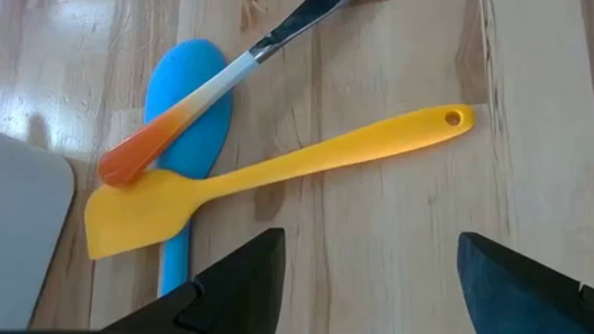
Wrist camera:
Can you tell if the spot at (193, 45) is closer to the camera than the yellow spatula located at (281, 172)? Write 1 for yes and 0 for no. 0
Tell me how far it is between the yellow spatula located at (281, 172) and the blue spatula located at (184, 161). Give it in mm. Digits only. 55
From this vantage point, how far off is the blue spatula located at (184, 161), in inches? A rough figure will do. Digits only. 9
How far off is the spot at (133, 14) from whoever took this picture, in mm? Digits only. 282
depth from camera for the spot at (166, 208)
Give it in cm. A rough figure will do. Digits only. 22
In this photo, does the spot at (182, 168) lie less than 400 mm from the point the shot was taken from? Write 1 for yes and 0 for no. 1
